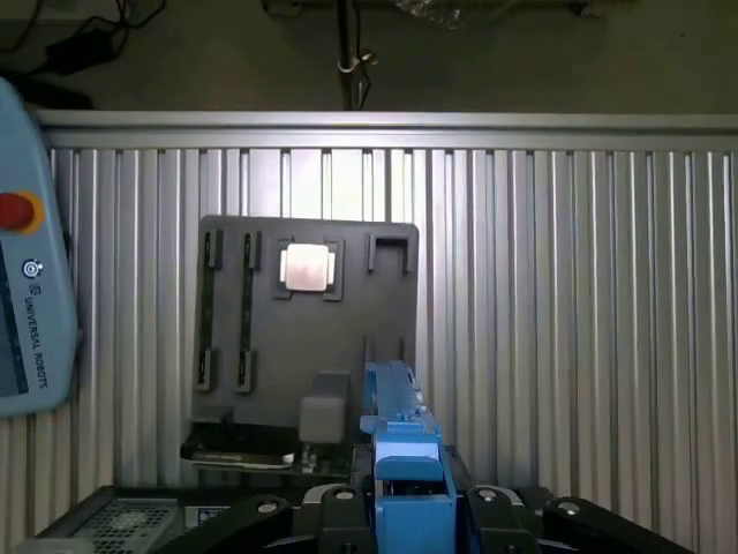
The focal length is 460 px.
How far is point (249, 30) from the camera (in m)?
1.268
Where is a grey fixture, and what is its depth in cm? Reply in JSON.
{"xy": [266, 335], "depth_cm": 42.0}
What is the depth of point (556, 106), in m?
1.281
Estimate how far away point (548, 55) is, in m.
1.289
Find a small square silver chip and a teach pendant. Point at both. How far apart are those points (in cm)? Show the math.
Small square silver chip: pixel (308, 269), depth ≈ 41.2 cm
Teach pendant: pixel (29, 255), depth ≈ 38.7 cm
Difference in the image plane ≈ 23.9 cm
Depth difference = 41.2 − 38.7 = 2.5 cm
Distance = √(difference in the image plane² + depth difference²) = √(23.9² + 2.5²) = 24.0 cm
